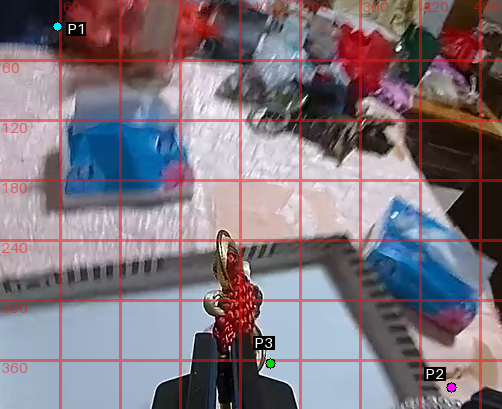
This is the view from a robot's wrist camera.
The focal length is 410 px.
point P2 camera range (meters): 0.338
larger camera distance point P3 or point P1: point P1
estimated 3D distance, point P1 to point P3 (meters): 0.634
